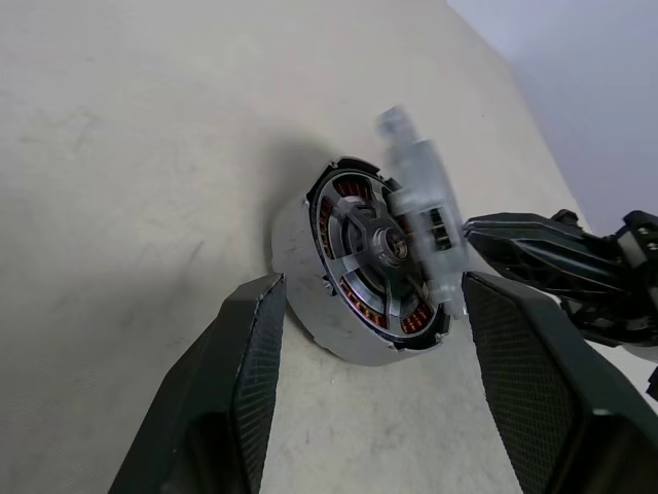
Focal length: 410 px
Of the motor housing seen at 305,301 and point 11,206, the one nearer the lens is point 11,206.
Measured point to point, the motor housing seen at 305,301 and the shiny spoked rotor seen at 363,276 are 0.9in apart.
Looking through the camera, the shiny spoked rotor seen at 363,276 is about 5.9in away.
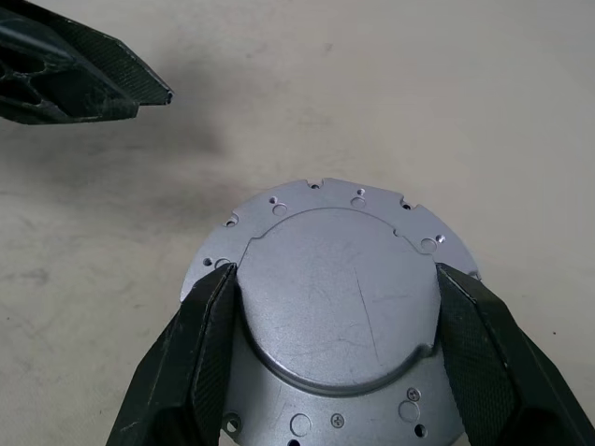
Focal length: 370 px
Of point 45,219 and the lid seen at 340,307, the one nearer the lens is the lid seen at 340,307.
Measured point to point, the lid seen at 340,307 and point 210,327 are 1.3in apart.
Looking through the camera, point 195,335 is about 2.8in away.
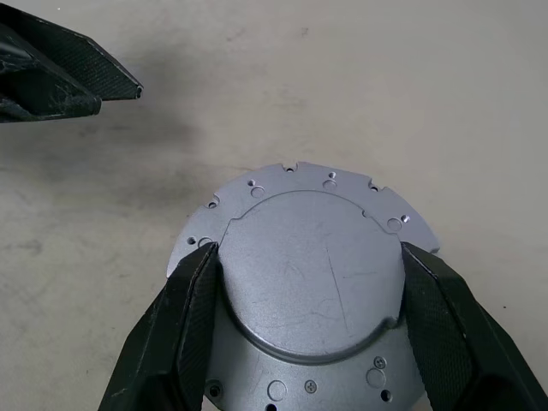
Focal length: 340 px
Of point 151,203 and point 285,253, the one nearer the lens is point 285,253.
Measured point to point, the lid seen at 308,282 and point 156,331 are 1.6in apart.
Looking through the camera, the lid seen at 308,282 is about 3.6in away.
